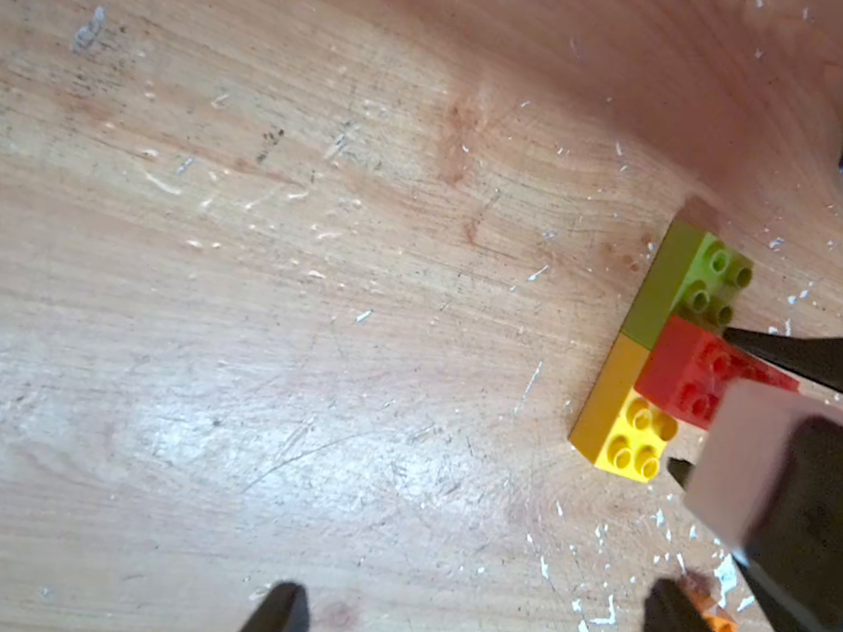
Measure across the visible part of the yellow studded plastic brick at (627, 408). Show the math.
Actual size ≈ 3.9 cm
Edge pixels: (591, 391), (676, 432)
Apparent size = √((676 − 591)² + (432 − 391)²) = 94 px
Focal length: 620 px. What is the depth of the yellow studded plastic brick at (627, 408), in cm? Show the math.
Depth = focal length × actual size / apparent size = 620 × 3.9 / 94 = 25.7 cm
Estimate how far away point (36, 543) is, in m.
0.181
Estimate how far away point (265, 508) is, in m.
0.210
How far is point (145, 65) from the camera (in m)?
0.164
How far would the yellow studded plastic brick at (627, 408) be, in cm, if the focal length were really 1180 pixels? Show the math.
Depth = focal length × actual size / apparent size = 1180 × 3.9 / 94 = 49.0 cm
